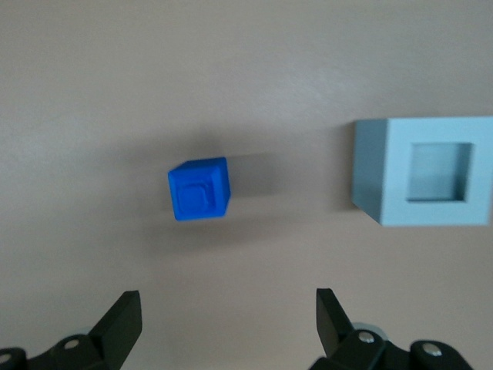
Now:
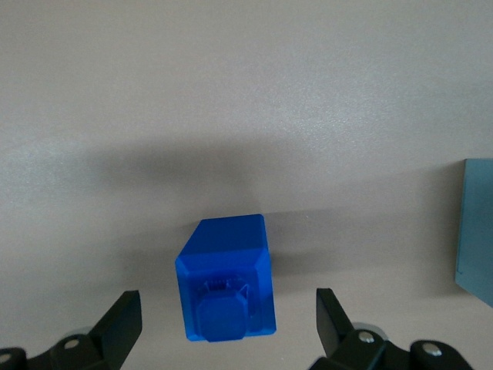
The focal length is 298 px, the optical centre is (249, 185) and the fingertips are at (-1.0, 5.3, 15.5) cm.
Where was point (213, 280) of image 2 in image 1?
[188, 182]
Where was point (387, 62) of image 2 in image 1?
[303, 56]
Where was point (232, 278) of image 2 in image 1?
[198, 181]
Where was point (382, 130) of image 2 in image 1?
[302, 102]
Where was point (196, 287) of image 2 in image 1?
[179, 187]
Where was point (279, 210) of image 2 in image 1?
[236, 154]
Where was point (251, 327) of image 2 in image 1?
[208, 209]
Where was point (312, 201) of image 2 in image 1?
[258, 148]
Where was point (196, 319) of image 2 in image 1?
[179, 203]
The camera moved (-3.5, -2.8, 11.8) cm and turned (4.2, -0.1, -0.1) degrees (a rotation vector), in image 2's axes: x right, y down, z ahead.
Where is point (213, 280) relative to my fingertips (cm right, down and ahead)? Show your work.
In image 1: (188, 182)
Lens distortion: small
Without the rotation = (188, 182) rotated by (-4.2, 0.1, 0.1) degrees = (188, 204)
Parallax in y = 204 - 280 = -76 px
Pixels from centre = 204 - 185 = 19 px
Depth = (focal length * move down - pixels from centre * move ahead) / parallax = (298 * (-2.8) - 19 * 11.8) / (-76) = (-834.4 - 224.2) / (-76) = -1058.6 / (-76) = 13.9 cm
Right of the camera = (x - centre x) * depth / focal length = (213 - 249) * 13.9 / 298 = -1.7 cm
Down from the camera = (y - centre y) * depth / focal length = (280 - 185) * 13.9 / 298 = 4.4 cm
From the fingertips = (right, down, depth) - fingertips = (-1.7, 4.4, 13.9) - (-1.0, 5.3, 15.5) = (-0.7, -0.9, -1.6) cm
Between the fingers? maybe
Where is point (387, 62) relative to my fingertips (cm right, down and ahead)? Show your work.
In image 1: (303, 56)
Lens distortion: small
Without the rotation = (303, 56) rotated by (-4.2, 0.1, 0.1) degrees = (302, 81)
Parallax in x = 302 - 387 = -85 px
Pixels from centre = 302 - 249 = 53 px
Depth = (focal length * move right - pixels from centre * move ahead) / parallax = (298 * (-3.5) - 53 * 11.8) / (-85) = (-1043 - 625.4) / (-85) = -1668.4 / (-85) = 19.6 cm
Right of the camera ≈ 9.1 cm
Down from the camera ≈ -8.2 cm
From the fingertips = (right, down, depth) - fingertips = (9.1, -8.2, 19.6) - (-1.0, 5.3, 15.5) = (10.1, -13.5, 4.1) cm
Between the fingers? no
